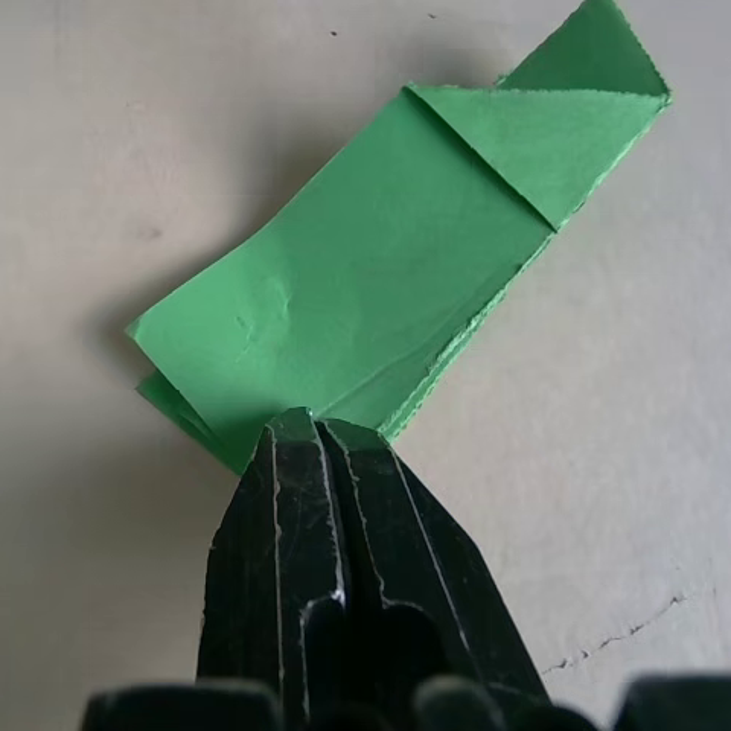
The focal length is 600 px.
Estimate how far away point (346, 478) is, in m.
0.075
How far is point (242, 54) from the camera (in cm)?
14.2
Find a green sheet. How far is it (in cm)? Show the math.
Pixel: (340, 312)
Edges: (196, 438), (643, 51)
Apparent span = sqrt((643 - 196)**2 + (438 - 51)**2) = 591 px
True span ~ 11.6 cm
Distance from the camera = focal length * true span / apparent span = 600 * 11.6 / 591 = 11.8 cm
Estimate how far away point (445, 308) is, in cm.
11.6
